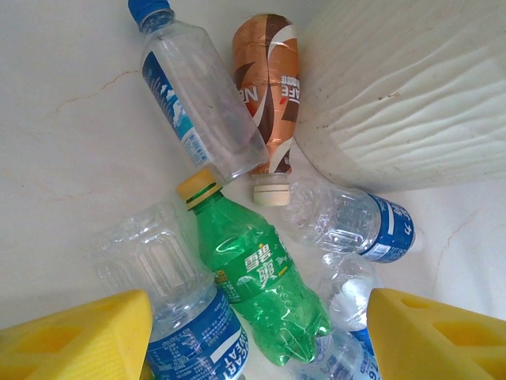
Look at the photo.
**To get closer to the blue cap @ (x=143, y=11), which way should the gripper slide sideways in the camera's view, left or right? Return JSON.**
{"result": "left"}

**If a zoomed-in crop is centered on the green soda bottle @ (x=247, y=256) and I want it on the blue cap @ (x=143, y=11) instead, which way do I slide the crop, left or right? Return JSON.**
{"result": "left"}

